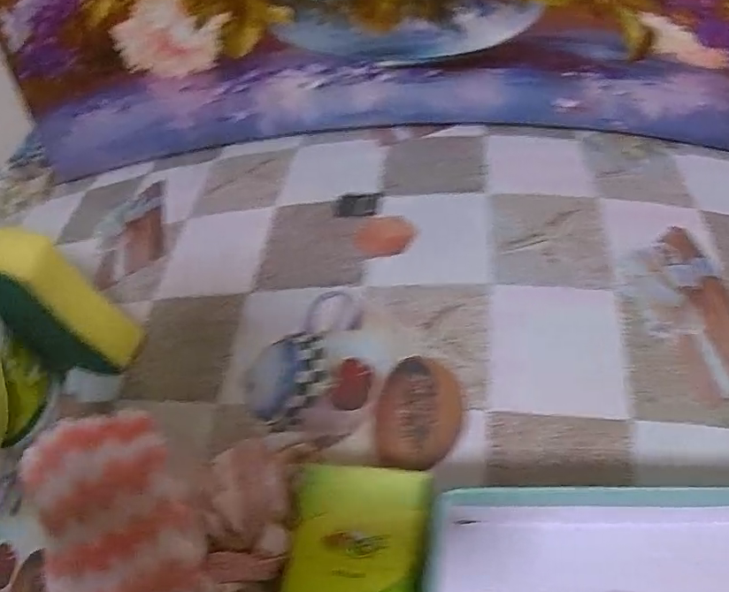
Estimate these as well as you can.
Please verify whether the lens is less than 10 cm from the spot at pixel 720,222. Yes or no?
no
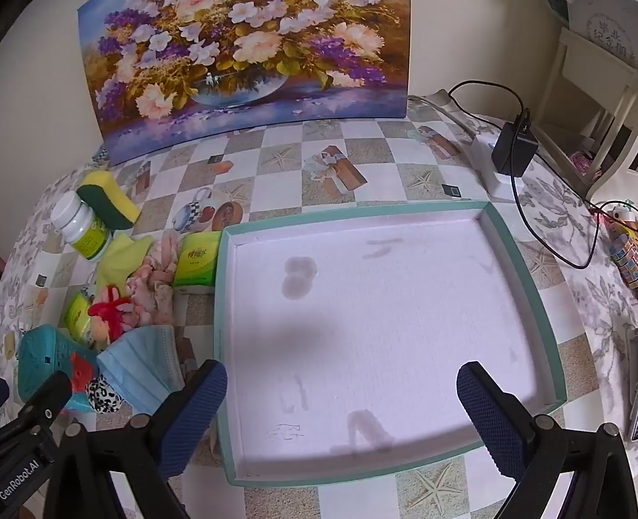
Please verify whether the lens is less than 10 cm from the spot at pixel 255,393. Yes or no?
no
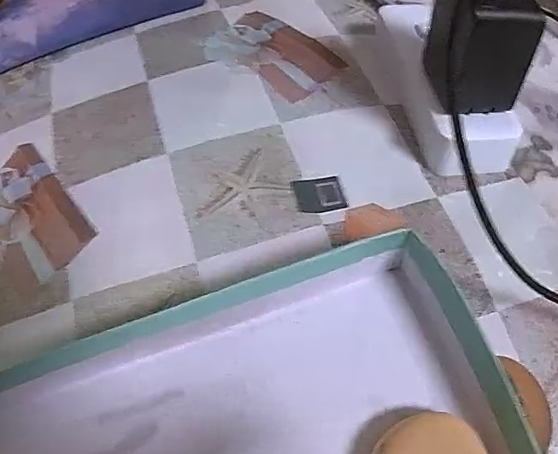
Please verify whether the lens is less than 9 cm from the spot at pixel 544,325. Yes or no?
no
